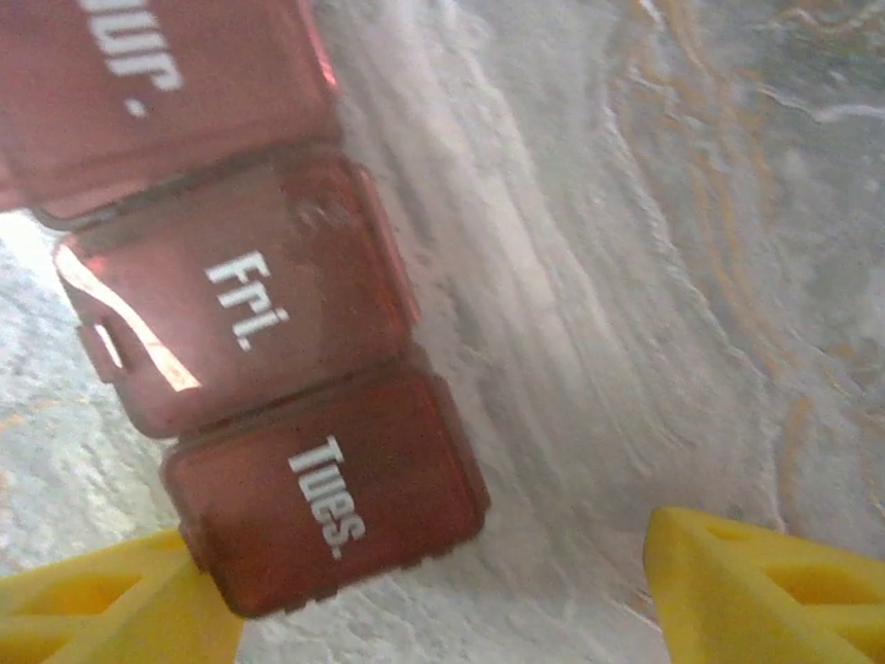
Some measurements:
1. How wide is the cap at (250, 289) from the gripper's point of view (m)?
around 0.027 m
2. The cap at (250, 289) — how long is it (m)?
around 0.039 m
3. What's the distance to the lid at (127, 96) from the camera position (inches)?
around 2.3 in
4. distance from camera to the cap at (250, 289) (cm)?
around 6.5 cm
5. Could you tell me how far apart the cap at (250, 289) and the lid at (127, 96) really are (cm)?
around 2.4 cm
